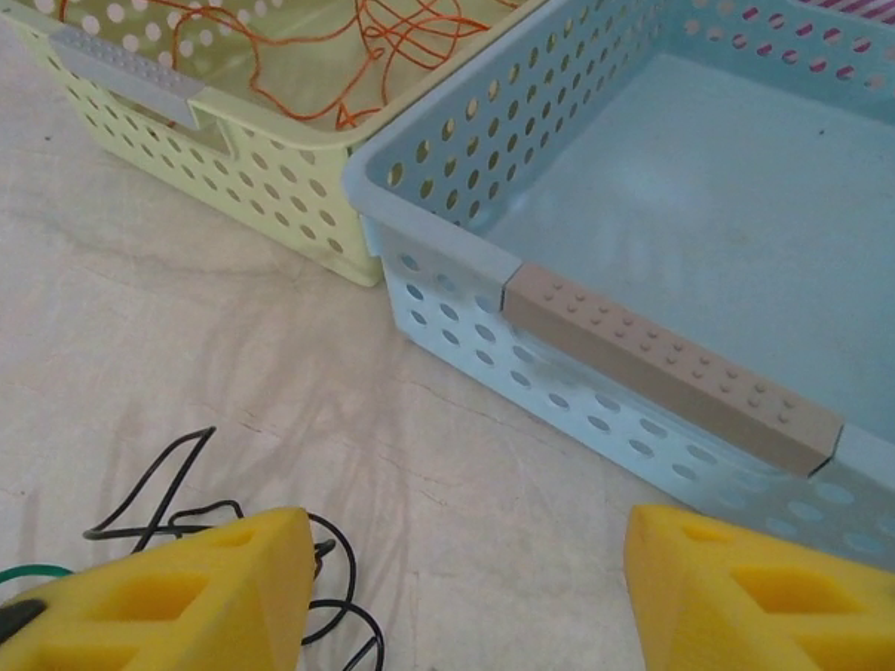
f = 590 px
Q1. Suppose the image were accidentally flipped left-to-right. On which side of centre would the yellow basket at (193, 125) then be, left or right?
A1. right

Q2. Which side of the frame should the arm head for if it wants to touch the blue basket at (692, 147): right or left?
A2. right

